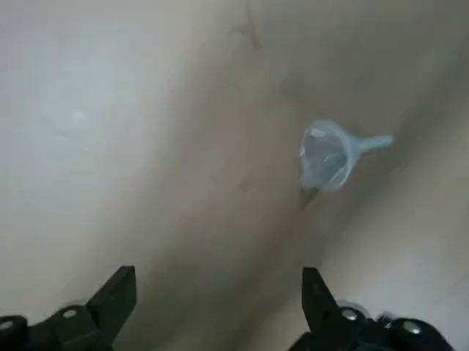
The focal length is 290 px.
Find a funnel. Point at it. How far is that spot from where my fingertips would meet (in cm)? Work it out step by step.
Where the fingertips would meet: pixel (220, 271), depth: about 15.6 cm
Funnel: pixel (330, 153), depth: about 41.2 cm
Forward = object depth - fingertip depth = 41.2 - 15.6 = 25.6 cm
Right of the fingertips: about 14.5 cm
Down from the fingertips: about -8.8 cm
Straight-line distance = sqrt(forward^2 + right^2 + down^2) = sqrt(25.6^2 + 14.5^2 + (-8.8)^2) = 30.7 cm
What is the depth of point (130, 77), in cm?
34.0
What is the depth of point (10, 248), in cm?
41.0
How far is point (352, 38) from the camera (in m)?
0.353
